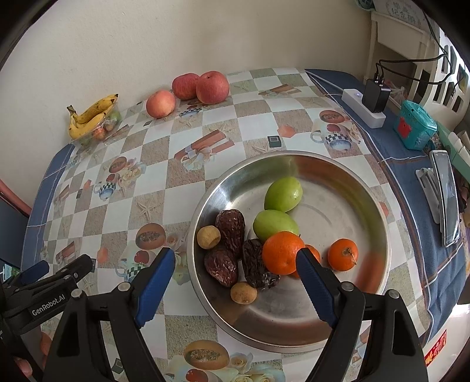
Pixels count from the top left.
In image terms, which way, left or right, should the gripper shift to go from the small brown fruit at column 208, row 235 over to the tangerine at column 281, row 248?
right
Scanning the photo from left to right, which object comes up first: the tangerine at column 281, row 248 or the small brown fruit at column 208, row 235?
the small brown fruit
